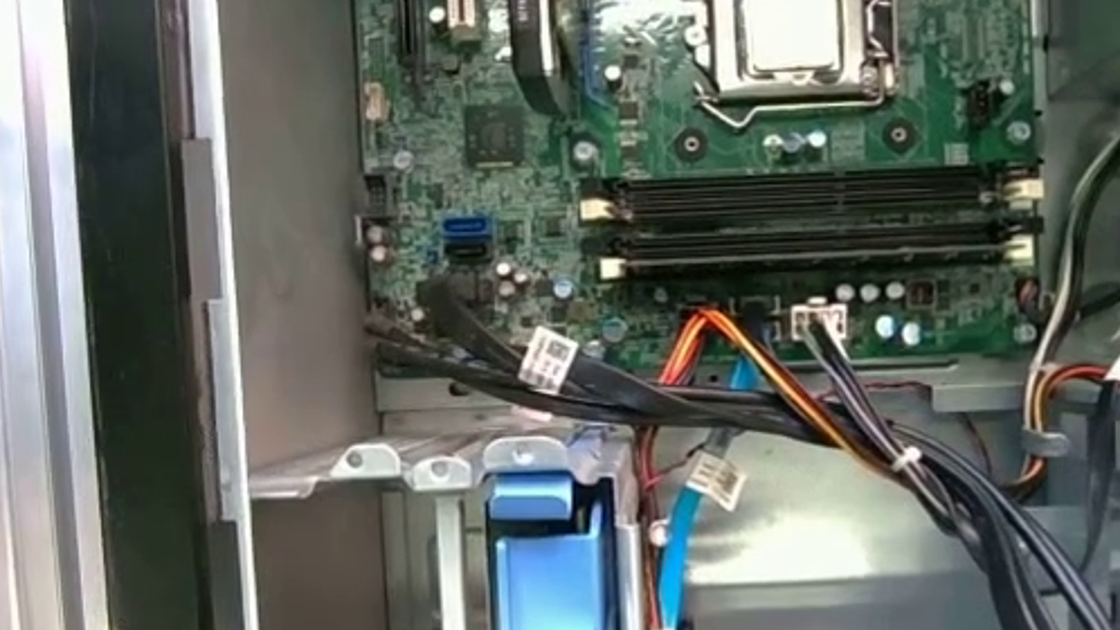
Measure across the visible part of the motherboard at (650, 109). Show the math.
True size ≈ 24.4 cm
Endpoints: (363, 109), (1033, 109)
Size in pixels = 1033 − 363 = 670 px
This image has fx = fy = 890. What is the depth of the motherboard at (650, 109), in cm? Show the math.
Depth = focal length × true size ÷ size in pixels = 890 × 24.4 ÷ 670 = 32.4 cm
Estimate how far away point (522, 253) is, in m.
0.326
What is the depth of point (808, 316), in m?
0.303
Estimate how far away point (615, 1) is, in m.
0.323
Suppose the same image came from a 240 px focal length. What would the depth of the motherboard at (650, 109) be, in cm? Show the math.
Depth = focal length × true size ÷ size in pixels = 240 × 24.4 ÷ 670 = 8.7 cm
